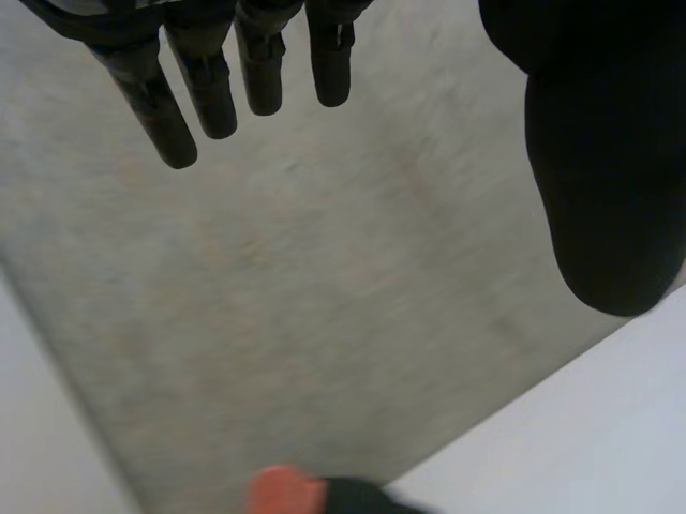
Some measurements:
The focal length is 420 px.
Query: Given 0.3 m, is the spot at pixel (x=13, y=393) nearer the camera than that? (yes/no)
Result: no
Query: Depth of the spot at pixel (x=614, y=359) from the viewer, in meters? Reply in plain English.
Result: The depth is 0.591 m.
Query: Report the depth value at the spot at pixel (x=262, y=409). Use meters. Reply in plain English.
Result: The camera is 0.615 m from the spot at pixel (x=262, y=409).
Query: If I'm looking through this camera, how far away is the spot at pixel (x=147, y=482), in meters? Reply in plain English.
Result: The spot at pixel (x=147, y=482) sits about 0.591 m away.
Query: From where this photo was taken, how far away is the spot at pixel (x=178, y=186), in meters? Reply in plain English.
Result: The spot at pixel (x=178, y=186) sits about 0.625 m away.
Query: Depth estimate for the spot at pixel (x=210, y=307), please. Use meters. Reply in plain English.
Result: 0.618 m, roughly.
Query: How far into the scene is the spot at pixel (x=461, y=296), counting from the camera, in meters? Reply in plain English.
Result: Approximately 0.650 m.
